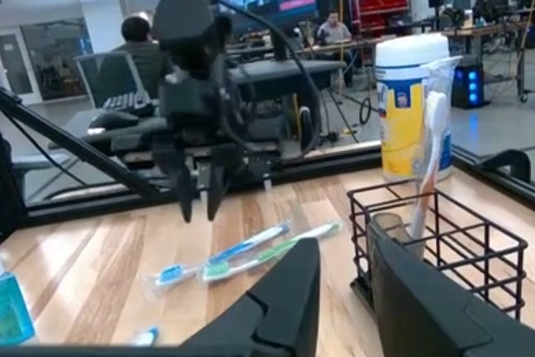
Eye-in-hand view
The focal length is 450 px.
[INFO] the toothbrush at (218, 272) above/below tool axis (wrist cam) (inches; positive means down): 9
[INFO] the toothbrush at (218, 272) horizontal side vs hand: left
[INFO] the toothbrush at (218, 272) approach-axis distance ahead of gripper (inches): 13
